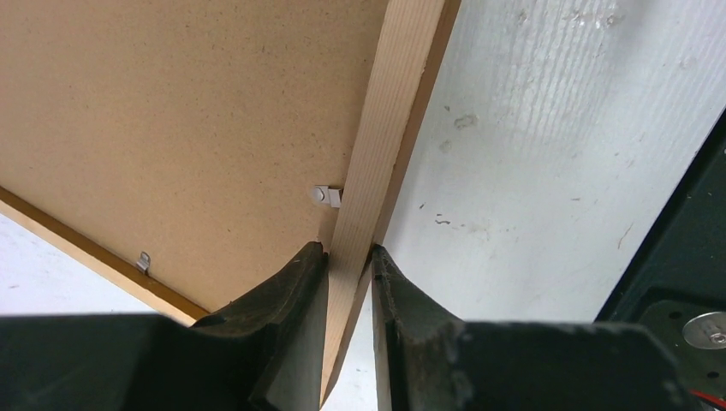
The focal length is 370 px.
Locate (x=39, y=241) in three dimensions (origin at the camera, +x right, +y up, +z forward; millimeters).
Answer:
(-285, -27, 325)

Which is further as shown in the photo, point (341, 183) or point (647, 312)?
point (647, 312)

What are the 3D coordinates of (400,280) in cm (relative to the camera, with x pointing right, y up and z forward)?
(1.1, -1.9, 10.1)

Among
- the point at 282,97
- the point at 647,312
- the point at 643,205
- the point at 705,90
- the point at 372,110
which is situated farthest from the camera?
the point at 647,312

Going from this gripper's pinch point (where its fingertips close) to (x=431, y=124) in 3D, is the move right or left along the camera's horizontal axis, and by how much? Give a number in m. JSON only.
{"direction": "right", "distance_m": 0.042}

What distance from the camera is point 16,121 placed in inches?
8.33

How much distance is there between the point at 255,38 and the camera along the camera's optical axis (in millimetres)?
125

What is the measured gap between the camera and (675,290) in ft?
0.69

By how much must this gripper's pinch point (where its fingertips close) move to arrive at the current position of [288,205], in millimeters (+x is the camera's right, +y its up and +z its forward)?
(-24, 19, 1)

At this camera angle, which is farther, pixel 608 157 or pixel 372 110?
pixel 608 157

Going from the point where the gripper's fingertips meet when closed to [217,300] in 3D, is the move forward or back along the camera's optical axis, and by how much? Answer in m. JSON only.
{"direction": "forward", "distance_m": 0.049}

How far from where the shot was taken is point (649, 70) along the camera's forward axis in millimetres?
161

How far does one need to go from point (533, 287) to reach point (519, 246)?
34 millimetres

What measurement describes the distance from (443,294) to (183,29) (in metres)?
0.21

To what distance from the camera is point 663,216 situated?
19.2 cm

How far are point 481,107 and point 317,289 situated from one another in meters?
0.13

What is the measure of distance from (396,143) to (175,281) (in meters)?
0.16

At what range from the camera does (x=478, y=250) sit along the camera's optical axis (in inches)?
9.01

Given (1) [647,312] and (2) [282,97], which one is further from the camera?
(1) [647,312]

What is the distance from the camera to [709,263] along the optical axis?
0.655 ft

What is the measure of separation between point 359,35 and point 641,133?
14.9 cm

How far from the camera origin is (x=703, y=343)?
22.0cm

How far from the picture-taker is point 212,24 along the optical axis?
0.13 m

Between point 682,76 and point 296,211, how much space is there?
0.579ft

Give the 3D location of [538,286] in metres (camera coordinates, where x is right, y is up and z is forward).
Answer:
(0.112, -0.048, 0.233)

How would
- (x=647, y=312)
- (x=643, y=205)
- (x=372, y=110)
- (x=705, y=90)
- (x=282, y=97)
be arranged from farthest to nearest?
(x=647, y=312) → (x=643, y=205) → (x=705, y=90) → (x=282, y=97) → (x=372, y=110)

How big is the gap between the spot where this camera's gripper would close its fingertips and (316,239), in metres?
0.02
